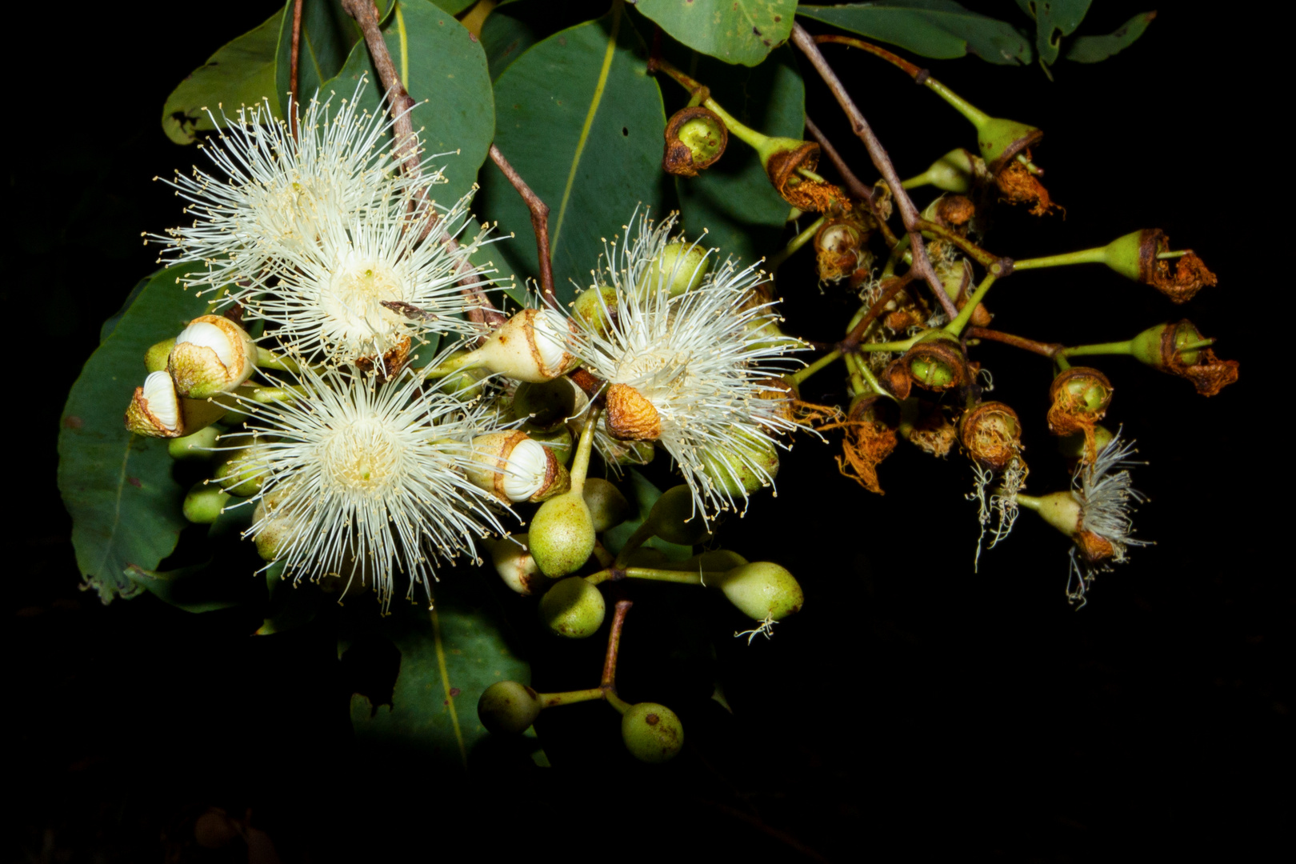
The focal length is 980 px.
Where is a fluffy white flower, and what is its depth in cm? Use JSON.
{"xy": [689, 368], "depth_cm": 12.4}
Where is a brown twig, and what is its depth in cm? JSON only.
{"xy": [880, 163], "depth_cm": 13.7}
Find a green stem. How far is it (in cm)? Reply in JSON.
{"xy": [1064, 259], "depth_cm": 12.8}
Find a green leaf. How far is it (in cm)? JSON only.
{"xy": [115, 456], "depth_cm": 14.0}
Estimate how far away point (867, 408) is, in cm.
13.6
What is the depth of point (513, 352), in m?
0.107
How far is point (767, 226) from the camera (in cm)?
14.8
